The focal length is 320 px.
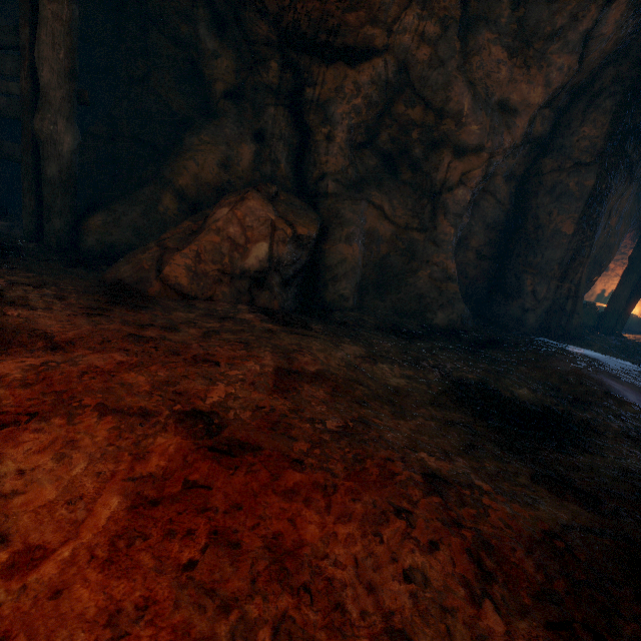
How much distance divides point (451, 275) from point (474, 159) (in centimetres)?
175

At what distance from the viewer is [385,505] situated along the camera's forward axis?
48.0 inches

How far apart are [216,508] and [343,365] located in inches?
60.6

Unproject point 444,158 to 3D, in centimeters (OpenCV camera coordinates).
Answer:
(191, -250, 496)

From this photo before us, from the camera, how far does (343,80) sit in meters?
4.29

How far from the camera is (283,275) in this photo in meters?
3.80

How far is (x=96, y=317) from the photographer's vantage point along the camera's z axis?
94.4 inches

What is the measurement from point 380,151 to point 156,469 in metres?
5.66

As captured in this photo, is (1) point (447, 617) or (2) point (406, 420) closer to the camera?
(1) point (447, 617)

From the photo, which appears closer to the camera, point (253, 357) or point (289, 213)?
point (253, 357)

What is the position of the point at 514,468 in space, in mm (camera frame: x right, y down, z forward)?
(1061, 809, 1755)

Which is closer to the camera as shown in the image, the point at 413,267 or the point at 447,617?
the point at 447,617

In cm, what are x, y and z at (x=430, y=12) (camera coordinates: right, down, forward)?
(136, -381, 396)

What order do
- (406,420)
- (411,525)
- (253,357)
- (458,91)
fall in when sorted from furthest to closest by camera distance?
(458,91)
(253,357)
(406,420)
(411,525)

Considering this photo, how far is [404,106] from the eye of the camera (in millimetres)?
4660

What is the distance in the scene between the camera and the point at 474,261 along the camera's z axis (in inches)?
257

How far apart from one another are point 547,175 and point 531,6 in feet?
8.56

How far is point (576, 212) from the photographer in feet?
18.4

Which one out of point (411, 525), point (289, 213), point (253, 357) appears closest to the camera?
point (411, 525)

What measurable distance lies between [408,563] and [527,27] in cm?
627

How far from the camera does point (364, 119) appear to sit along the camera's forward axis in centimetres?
482

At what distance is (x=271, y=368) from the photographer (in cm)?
212

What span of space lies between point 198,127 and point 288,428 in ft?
16.5
